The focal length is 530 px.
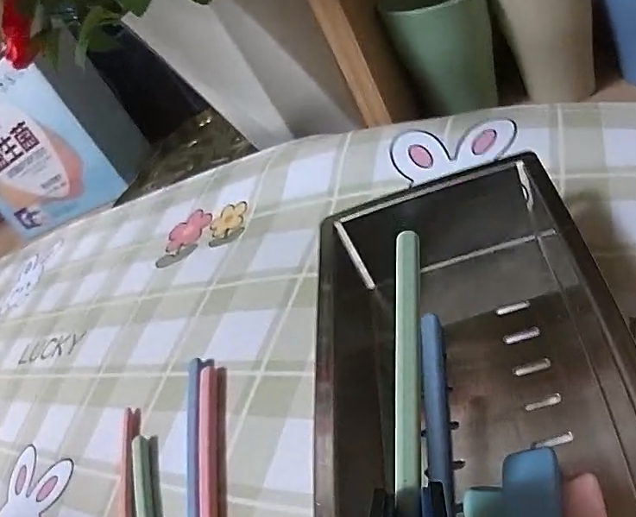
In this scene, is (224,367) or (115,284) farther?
(115,284)

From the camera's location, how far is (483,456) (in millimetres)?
165

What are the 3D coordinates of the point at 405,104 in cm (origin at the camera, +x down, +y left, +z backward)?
(-10.9, -5.7, -36.1)

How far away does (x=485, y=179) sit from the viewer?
0.219m

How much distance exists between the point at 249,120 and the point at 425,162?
0.564 ft

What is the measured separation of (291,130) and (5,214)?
0.543m

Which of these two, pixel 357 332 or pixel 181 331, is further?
pixel 181 331

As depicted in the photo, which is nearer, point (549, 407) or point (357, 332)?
point (549, 407)

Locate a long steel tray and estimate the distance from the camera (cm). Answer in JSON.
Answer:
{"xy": [596, 291], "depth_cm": 14.4}

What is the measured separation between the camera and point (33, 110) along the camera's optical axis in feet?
1.817

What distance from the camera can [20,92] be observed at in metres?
0.536

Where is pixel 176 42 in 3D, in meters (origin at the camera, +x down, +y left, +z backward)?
(-0.159, 0.105, -0.356)

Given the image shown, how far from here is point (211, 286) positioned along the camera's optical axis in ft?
1.049

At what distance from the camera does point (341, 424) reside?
0.156 metres

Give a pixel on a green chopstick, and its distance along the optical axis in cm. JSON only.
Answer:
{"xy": [408, 368], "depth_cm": 14.0}

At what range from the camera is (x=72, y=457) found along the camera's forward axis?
0.269 m

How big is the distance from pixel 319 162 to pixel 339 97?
0.077m

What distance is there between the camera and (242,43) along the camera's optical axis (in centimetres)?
35.0

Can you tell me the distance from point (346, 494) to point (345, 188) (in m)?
0.213
